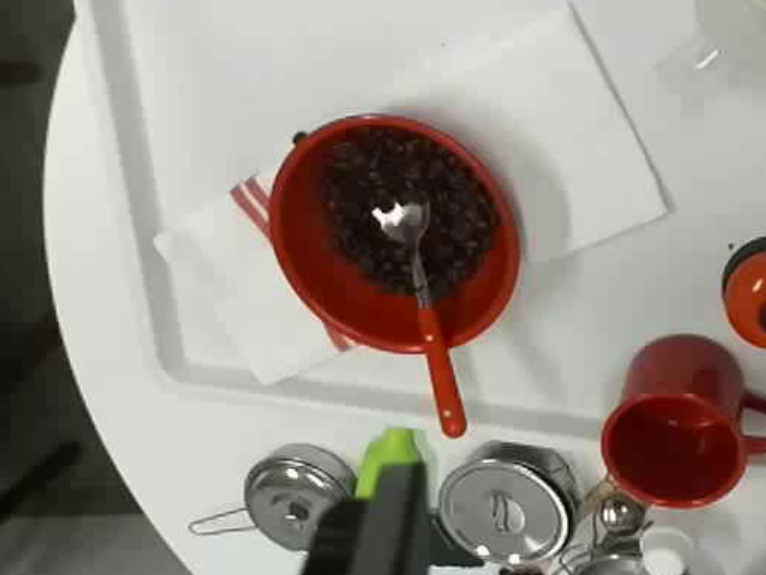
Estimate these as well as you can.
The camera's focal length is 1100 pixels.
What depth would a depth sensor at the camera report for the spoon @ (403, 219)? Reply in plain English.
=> The spoon @ (403, 219) has a depth from the camera of 71.0cm.
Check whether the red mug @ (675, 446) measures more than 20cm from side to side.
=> nope
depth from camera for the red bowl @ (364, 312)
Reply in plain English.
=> From where the picture was taken, the red bowl @ (364, 312) is about 73.4cm away.
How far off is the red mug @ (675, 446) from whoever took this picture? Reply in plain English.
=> The red mug @ (675, 446) is at a depth of 73.4cm.
